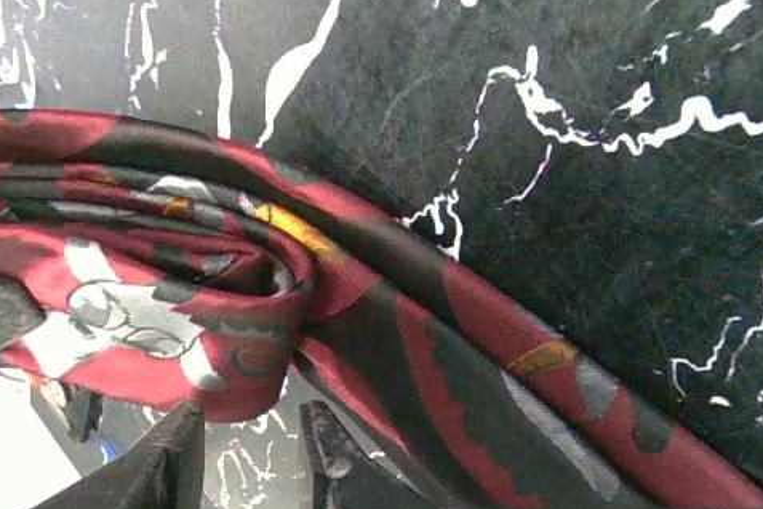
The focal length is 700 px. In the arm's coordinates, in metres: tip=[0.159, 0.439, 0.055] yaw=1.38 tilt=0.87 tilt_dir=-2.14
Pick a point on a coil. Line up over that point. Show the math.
Coil: pixel (115, 261)
Going straight down, the gripper lands at: (259, 406)
Offset right in the picture ~ -0.017 m
Offset up in the picture ~ 0.036 m
Picture right, in the arm's axes = (cos(yaw), sin(yaw)) = (cos(1.38), sin(1.38)) = (0.190, 0.982)
Picture up, in the arm's axes = (-sin(yaw), cos(yaw)) = (-0.982, 0.190)
Move = offset right * picture right + offset up * picture up = -0.017 * (0.190, 0.982) + 0.036 * (-0.982, 0.190) = (-0.039, -0.010) m
New position = tip + move = (0.159, 0.439) + (-0.039, -0.010) = (0.120, 0.429) m
Length of the move = sqrt((-0.039)**2 + (-0.010)**2) = 0.040 m
Lined up to begin with (within 0.02 m)? 0.040 >= 0.02, so no
